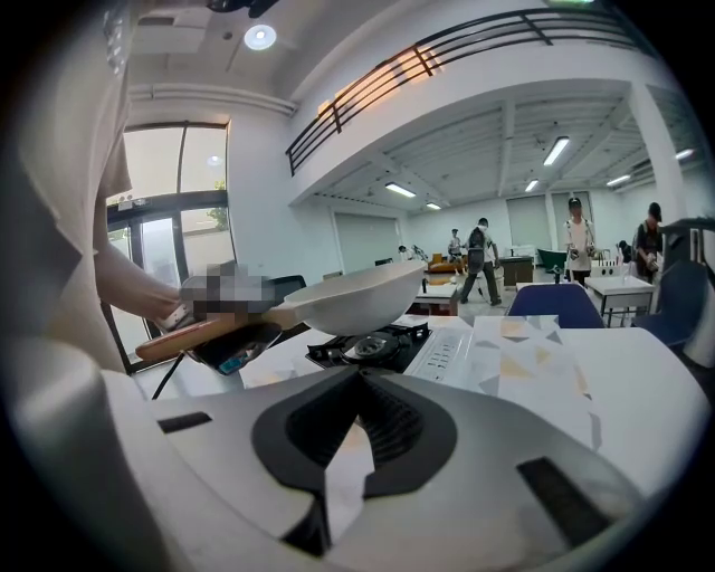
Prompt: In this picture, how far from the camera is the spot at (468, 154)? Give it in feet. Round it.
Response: 8 ft.

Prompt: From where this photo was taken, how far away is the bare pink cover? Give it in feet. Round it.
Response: Not in the image.

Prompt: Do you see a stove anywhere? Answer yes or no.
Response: Yes.

